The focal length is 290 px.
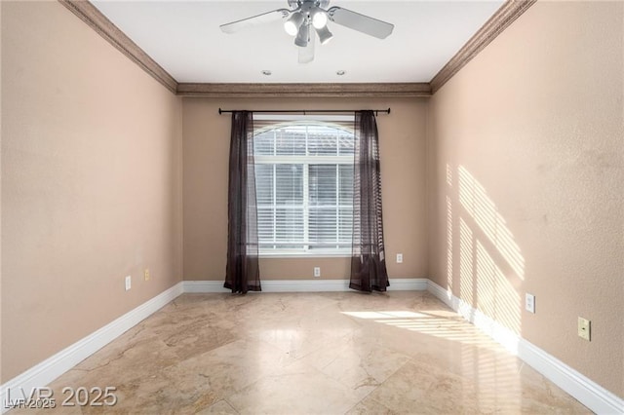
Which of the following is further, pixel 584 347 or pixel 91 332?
pixel 91 332

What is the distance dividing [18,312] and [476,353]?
3064 millimetres

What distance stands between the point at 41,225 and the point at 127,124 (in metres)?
1.22

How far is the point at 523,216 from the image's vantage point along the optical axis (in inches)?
83.4

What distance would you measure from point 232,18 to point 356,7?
97cm

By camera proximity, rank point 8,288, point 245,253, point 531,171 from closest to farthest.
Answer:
point 8,288 → point 531,171 → point 245,253

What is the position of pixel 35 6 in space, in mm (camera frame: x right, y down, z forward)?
(-1707, -1243, 1792)

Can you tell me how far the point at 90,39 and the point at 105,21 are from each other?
208mm

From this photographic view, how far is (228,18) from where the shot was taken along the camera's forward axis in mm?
2285

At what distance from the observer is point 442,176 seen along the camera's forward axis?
338 cm

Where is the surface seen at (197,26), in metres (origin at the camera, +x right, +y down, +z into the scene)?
(-0.95, -1.49, 2.40)

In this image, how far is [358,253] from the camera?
12.0ft

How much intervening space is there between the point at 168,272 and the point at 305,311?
67.2 inches

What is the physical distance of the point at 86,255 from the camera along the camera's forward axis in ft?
7.22

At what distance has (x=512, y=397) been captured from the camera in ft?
5.65

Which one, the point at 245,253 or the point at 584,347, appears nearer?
the point at 584,347

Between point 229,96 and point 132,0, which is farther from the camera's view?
point 229,96

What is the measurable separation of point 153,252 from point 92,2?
7.33ft

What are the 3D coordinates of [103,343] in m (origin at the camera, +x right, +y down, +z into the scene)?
(-1.69, 1.10, 2.36)

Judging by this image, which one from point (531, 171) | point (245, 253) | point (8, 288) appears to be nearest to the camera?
point (8, 288)

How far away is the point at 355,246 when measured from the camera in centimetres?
367

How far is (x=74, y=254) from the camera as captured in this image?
2.09m

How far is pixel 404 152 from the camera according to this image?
3740mm
